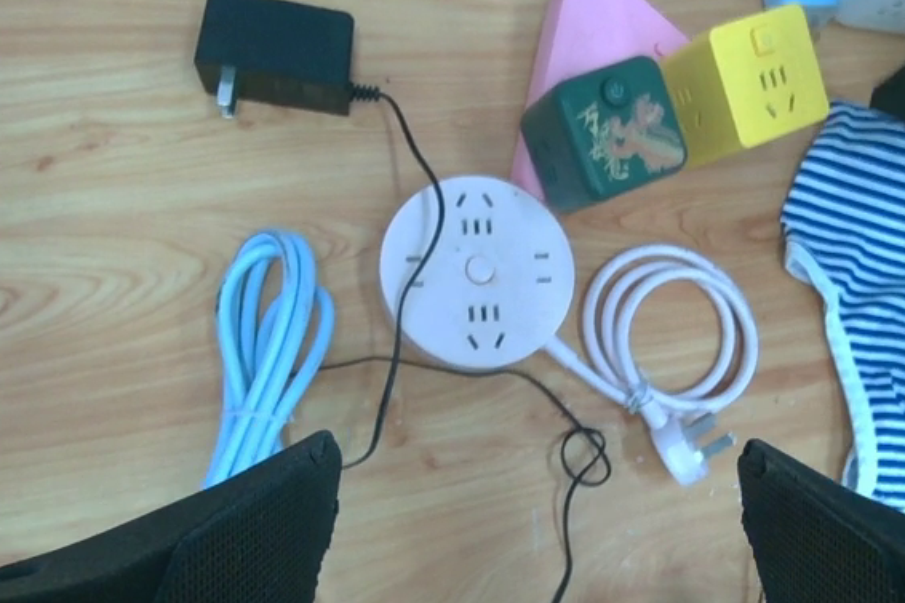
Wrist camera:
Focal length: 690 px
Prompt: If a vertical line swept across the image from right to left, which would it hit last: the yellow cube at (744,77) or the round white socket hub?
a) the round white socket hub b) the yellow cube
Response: a)

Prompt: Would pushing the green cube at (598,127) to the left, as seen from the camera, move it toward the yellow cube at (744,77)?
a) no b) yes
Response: a)

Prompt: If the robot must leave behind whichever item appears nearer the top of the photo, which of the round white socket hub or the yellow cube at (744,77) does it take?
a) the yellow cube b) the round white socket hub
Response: b)

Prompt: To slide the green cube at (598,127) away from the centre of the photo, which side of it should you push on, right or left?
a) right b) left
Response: b)

